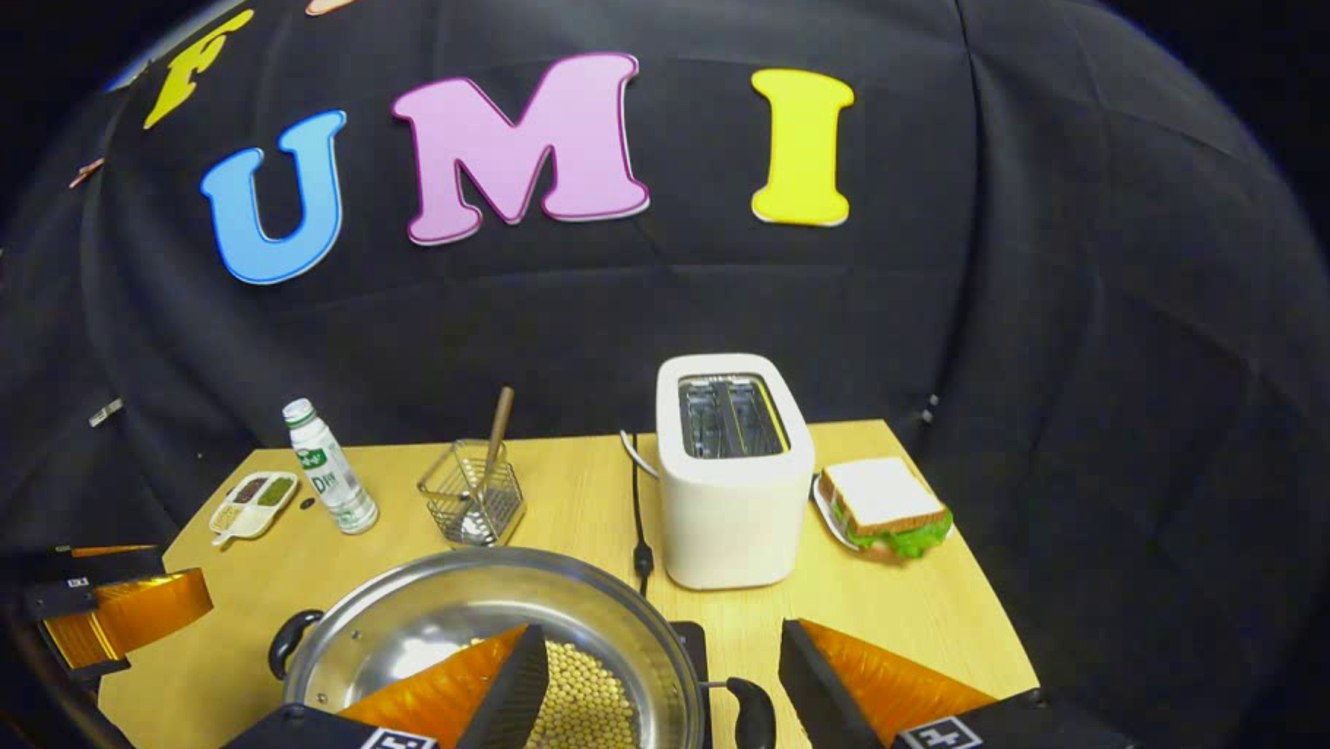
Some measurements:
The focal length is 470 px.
Between saying the steel pot seen at 450,597 is on the photo's right and saying it is on the photo's left, which is accurate, the second or the first?
Answer:
The second.
Suppose the steel pot seen at 450,597 gets flicked horizontally so it leaves the picture as soon as possible. Does it go right or left?
Answer:
Left.
